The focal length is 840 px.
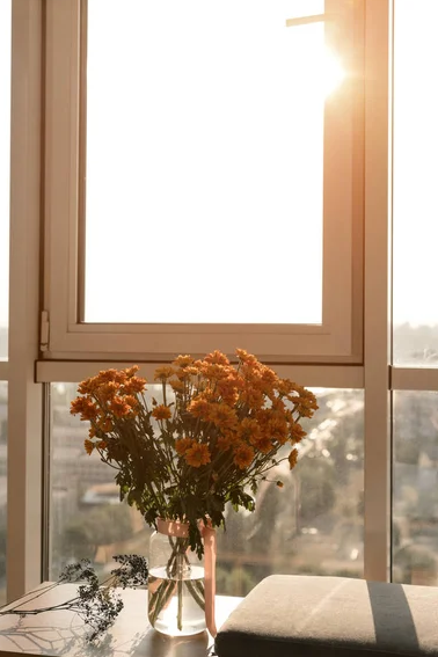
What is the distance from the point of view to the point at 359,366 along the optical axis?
1.72 meters

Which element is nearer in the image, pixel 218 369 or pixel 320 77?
pixel 218 369

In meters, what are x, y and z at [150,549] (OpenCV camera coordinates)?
(-0.12, 0.38, 1.43)

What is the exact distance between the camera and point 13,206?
1.89 m

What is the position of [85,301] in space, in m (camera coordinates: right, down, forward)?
(-0.31, -0.06, 1.93)

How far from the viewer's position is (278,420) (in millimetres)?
1326

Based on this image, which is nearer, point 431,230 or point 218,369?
point 218,369

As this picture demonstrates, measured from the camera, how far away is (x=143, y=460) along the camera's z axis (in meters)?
1.38

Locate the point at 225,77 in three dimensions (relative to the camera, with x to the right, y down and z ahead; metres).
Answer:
(0.01, -0.55, 1.84)

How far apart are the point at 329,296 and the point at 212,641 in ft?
2.40

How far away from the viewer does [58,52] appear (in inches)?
75.3

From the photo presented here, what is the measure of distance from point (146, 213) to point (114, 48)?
0.39 m

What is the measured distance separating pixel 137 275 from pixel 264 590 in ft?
2.54

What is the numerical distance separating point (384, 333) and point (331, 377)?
0.14 meters

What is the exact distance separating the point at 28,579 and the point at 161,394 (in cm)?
52

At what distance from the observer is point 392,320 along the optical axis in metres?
1.72

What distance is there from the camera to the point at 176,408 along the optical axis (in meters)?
1.40

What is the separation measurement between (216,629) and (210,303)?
71cm

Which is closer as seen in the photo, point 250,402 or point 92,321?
point 250,402

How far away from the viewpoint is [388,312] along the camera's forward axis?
5.56ft

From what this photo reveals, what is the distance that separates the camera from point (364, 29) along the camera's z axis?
1727mm
